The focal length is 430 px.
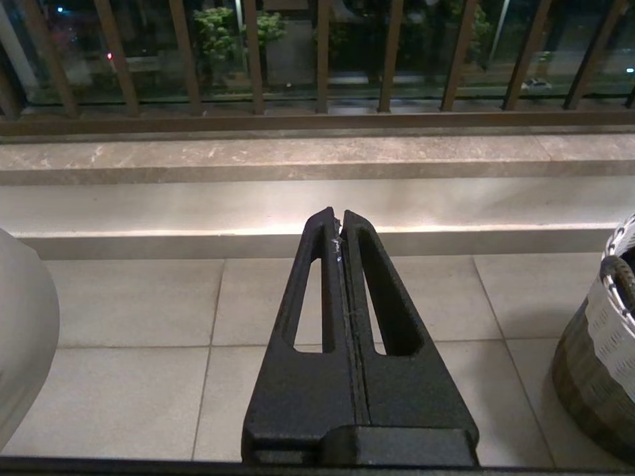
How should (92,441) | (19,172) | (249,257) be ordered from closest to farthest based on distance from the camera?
(92,441) < (19,172) < (249,257)

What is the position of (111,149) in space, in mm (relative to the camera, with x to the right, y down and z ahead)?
(-431, -186, 883)

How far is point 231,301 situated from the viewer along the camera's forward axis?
0.957 m

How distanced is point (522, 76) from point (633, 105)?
0.842 ft

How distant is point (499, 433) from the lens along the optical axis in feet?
2.507

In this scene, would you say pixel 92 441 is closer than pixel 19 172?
Yes

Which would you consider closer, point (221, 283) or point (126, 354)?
point (126, 354)

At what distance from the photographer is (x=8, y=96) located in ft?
2.830

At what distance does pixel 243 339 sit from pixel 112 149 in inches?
18.89

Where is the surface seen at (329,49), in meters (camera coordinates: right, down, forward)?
(0.020, -0.358, 0.826)

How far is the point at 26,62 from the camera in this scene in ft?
2.862

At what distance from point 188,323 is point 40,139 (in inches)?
19.72

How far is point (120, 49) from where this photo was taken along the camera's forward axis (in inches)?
31.20

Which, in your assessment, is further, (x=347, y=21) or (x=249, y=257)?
(x=249, y=257)

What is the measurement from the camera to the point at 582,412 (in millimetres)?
724

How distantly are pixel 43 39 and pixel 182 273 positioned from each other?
0.540 metres

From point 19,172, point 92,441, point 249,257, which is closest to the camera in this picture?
point 92,441

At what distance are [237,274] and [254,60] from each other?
472 millimetres

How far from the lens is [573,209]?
0.999 m

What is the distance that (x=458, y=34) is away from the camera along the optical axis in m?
0.807

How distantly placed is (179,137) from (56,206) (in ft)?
1.071

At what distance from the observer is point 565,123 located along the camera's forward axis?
91.8 cm

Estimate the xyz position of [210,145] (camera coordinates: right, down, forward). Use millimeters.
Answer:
(-225, -193, 896)
